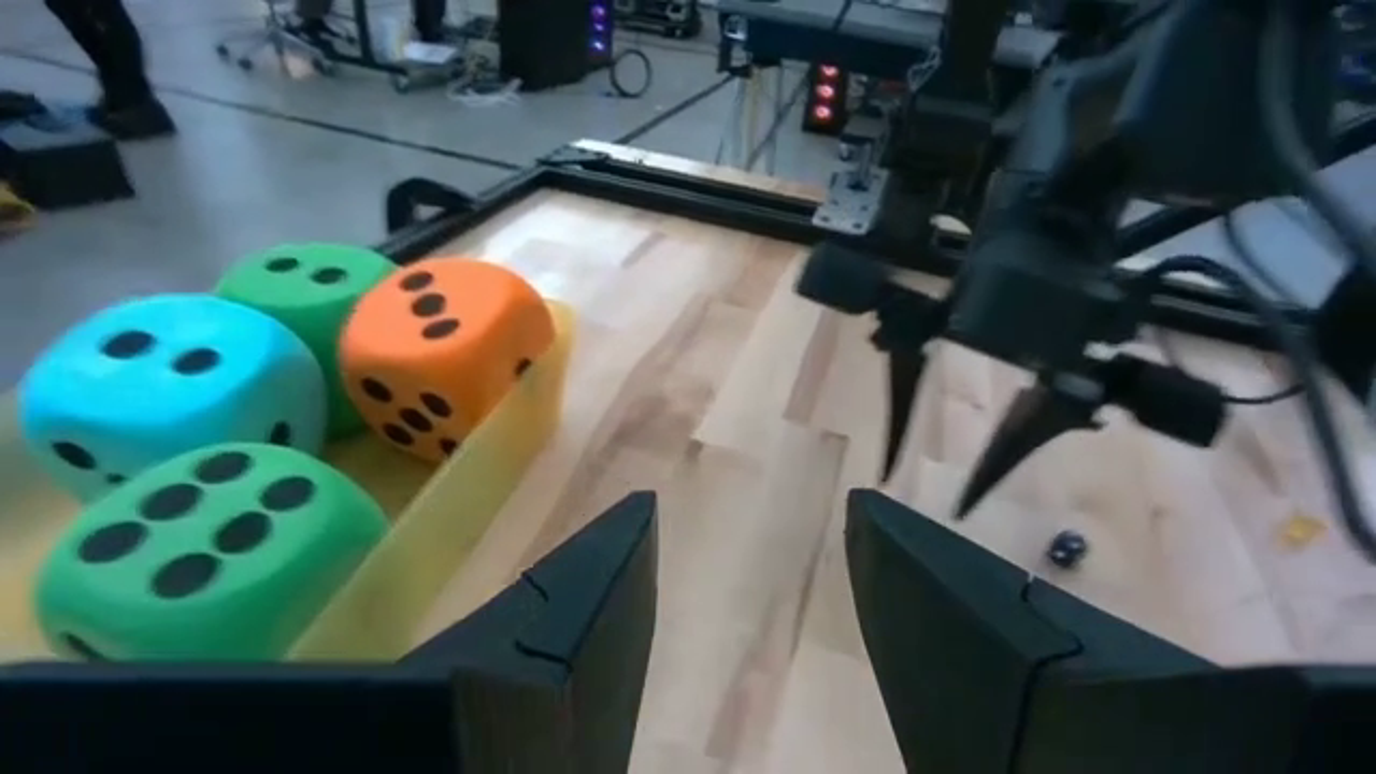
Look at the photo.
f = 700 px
Ranking the green die near column 203, row 562 and the orange die near column 446, row 334 by depth, the farther comes out as the orange die.
The real width of the orange die near column 446, row 334 is roughly 10 cm.
In this image, the depth of the yellow tray is roughly 28 cm.
